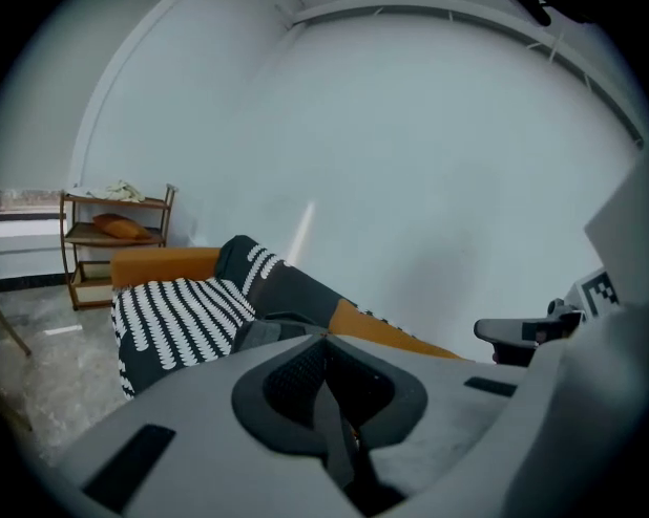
Is point column 251, row 178 nearer the camera than point column 195, row 260 is?
=> no
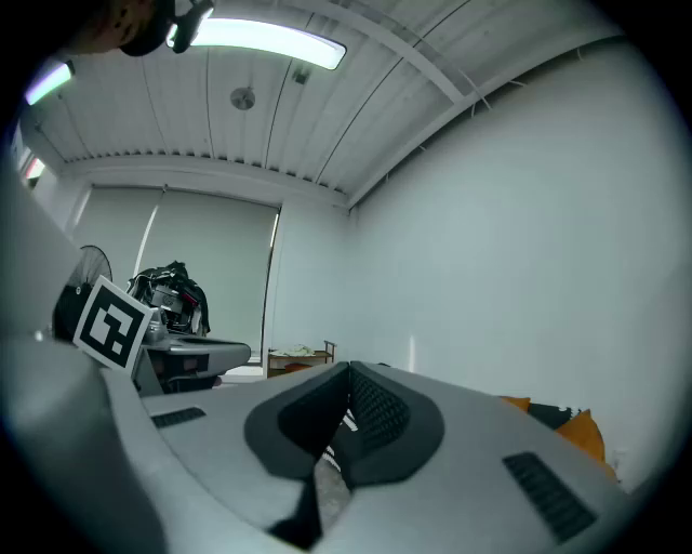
Is point column 441, row 245 nearer the camera than point column 377, row 239 is?
=> yes
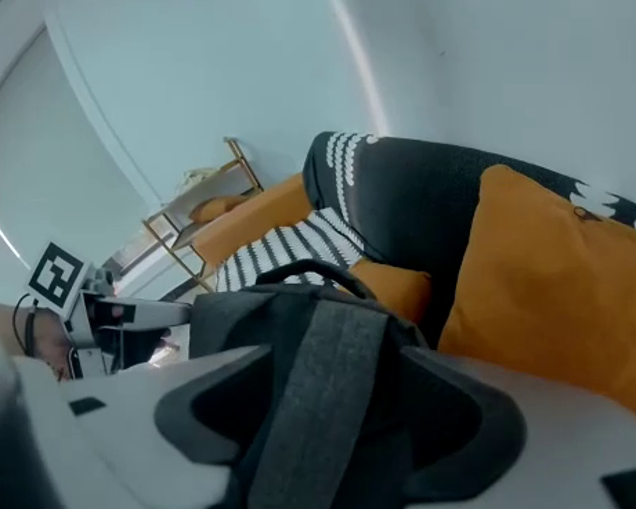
Is point column 338, row 201 nearer the camera than point column 390, row 252 is?
=> no
